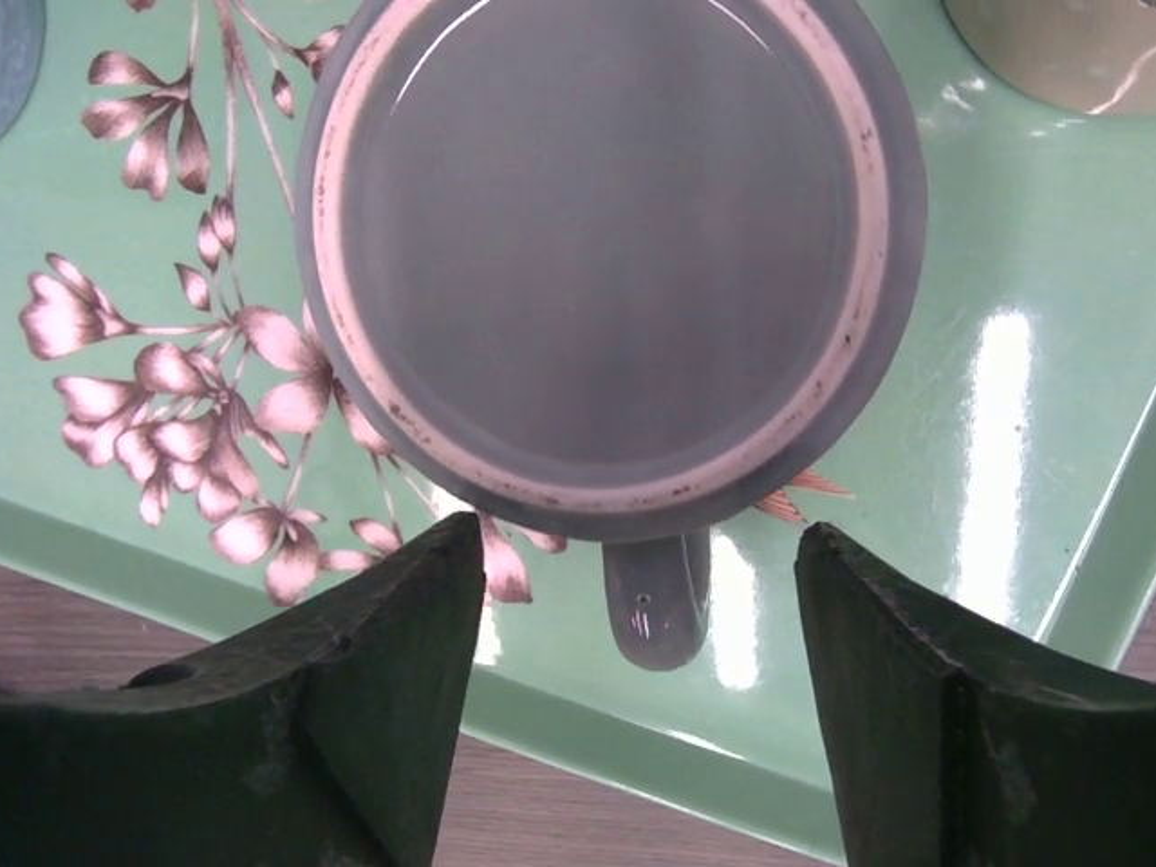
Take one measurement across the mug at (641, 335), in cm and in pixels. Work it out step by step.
True size ≈ 9.5 cm
Endpoints: (318, 335), (902, 335)
Size in the image = 902 − 318 = 584 px
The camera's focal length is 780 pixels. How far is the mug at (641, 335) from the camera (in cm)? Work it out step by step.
Distance from the camera = focal length × true size / size in the image = 780 × 9.5 / 584 = 12.7 cm
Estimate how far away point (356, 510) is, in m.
0.232
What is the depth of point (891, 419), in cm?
20.3
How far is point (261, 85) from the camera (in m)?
0.208
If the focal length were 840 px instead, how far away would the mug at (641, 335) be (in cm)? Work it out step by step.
Distance from the camera = focal length × true size / size in the image = 840 × 9.5 / 584 = 13.7 cm
